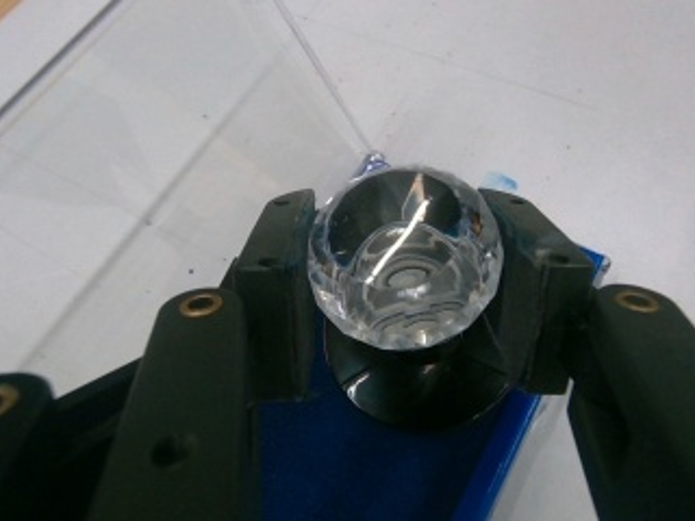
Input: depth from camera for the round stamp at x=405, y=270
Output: It's about 8.0 centimeters away.
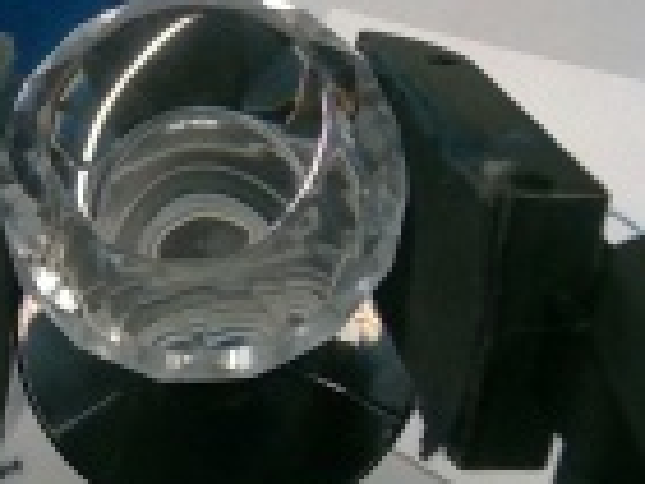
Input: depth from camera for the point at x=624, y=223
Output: It's about 22.5 centimeters away.
